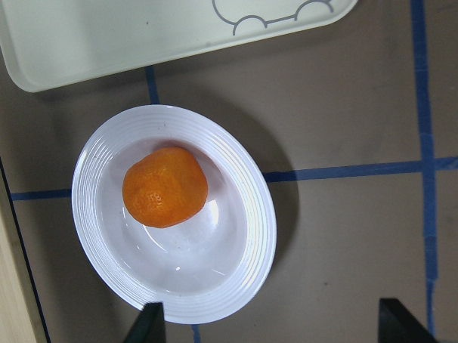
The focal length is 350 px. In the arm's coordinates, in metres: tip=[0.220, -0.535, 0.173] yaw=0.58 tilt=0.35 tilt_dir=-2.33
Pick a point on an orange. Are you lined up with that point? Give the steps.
Orange: pixel (165, 186)
Where the gripper would land: (319, 212)
Offset right in the picture: about -0.121 m
Offset up in the picture: about 0.031 m
Picture right, in the arm's axes = (cos(yaw), sin(yaw)) = (cos(0.58), sin(0.58)) = (0.836, 0.548)
Picture up, in the arm's axes = (-sin(yaw), cos(yaw)) = (-0.548, 0.836)
Move = offset right * picture right + offset up * picture up = -0.121 * (0.836, 0.548) + 0.031 * (-0.548, 0.836) = (-0.118, -0.040) m
New position = tip + move = (0.220, -0.535) + (-0.118, -0.040) = (0.102, -0.575) m
Length of the move = sqrt((-0.118)^2 + (-0.040)^2) = 0.125 m
Lined up (within 0.02 m)? 0.125 >= 0.02, so no
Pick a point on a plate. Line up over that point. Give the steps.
Plate: pixel (205, 264)
Where the gripper would land: (319, 212)
Offset right in the picture: about -0.116 m
Offset up in the picture: about -0.064 m
Picture right, in the arm's axes = (cos(yaw), sin(yaw)) = (cos(0.58), sin(0.58)) = (0.836, 0.548)
Picture up, in the arm's axes = (-sin(yaw), cos(yaw)) = (-0.548, 0.836)
Move = offset right * picture right + offset up * picture up = -0.116 * (0.836, 0.548) + (-0.064) * (-0.548, 0.836) = (-0.062, -0.117) m
New position = tip + move = (0.220, -0.535) + (-0.062, -0.117) = (0.158, -0.652) m
Length of the move = sqrt((-0.062)^2 + (-0.117)^2) = 0.132 m
Lined up before moving (within 0.02 m)? 0.132 >= 0.02, so no
